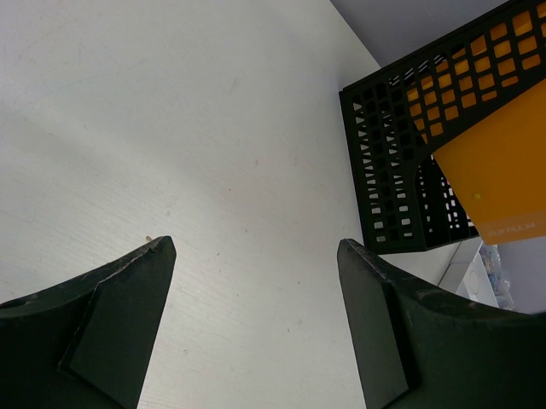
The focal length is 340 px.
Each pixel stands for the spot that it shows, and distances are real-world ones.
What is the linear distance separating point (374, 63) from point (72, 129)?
1.742 feet

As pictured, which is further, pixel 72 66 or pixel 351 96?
pixel 351 96

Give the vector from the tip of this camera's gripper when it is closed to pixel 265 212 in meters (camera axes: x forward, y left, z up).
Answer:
(0.232, -0.004, 0.011)

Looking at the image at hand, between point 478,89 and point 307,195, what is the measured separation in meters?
0.23

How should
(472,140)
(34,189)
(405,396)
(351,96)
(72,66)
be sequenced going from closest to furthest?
(405,396) → (34,189) → (72,66) → (472,140) → (351,96)

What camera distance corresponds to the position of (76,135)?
0.27 m

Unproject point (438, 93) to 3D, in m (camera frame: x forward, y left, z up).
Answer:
(0.404, -0.210, 0.140)

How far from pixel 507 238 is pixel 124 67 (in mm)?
489

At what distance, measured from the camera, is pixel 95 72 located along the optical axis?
0.934 feet

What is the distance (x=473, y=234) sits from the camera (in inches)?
21.53

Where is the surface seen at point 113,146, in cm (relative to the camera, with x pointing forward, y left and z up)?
(28.4, 13.1, 5.2)

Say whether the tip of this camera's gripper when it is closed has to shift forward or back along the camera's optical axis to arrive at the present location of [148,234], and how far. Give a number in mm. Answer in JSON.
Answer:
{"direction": "forward", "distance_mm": 142}

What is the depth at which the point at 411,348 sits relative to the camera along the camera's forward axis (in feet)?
0.24

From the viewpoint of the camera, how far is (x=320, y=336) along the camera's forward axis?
1.324 ft

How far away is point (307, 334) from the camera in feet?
1.28

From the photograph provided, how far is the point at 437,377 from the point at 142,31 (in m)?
0.36

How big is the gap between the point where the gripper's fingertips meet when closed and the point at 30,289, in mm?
184

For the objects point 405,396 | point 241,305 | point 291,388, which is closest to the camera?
point 405,396

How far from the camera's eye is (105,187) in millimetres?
275

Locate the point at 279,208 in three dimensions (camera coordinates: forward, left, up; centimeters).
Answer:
(39.6, -1.5, -0.1)

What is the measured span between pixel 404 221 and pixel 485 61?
0.21 metres

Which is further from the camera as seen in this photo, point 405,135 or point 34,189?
point 405,135

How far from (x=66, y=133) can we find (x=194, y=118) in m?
0.12

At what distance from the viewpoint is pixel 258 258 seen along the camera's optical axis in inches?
14.32

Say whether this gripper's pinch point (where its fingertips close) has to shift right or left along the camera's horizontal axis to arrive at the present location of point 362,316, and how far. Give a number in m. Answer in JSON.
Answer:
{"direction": "right", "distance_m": 0.037}

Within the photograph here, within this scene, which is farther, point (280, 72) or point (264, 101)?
point (280, 72)

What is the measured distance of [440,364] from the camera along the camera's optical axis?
0.06 meters
